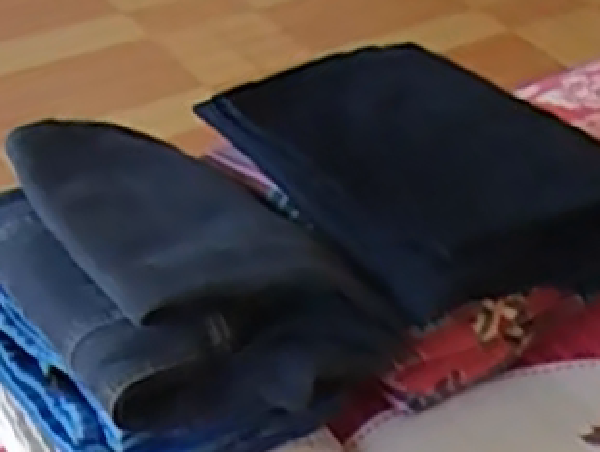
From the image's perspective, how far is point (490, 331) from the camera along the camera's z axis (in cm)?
70.3

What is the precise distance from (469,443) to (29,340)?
266mm

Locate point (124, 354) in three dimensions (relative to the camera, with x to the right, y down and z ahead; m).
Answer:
(-0.089, 0.065, 0.575)

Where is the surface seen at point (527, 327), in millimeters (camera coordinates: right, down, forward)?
(142, 64, 743)

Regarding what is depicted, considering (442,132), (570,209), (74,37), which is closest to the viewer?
(570,209)

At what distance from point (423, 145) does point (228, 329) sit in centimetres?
20.6

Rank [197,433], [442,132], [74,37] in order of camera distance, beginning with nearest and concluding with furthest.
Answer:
[197,433]
[442,132]
[74,37]

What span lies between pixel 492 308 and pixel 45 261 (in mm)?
267

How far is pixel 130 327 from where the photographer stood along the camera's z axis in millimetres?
579

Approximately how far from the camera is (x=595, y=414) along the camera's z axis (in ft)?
2.421

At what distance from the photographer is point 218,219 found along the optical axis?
0.635 meters

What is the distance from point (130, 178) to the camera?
655mm

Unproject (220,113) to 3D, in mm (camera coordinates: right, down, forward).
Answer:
(-51, -73, 733)

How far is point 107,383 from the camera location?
56.4 cm

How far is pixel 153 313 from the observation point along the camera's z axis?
1.851 ft

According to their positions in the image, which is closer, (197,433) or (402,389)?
(197,433)

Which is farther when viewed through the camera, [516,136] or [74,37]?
[74,37]

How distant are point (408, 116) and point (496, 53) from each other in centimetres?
123.2

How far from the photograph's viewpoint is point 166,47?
1.806 metres

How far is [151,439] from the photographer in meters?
0.599

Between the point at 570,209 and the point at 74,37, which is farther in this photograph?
the point at 74,37

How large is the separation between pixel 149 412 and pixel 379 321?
0.145 meters

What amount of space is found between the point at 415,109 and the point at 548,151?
0.093 metres
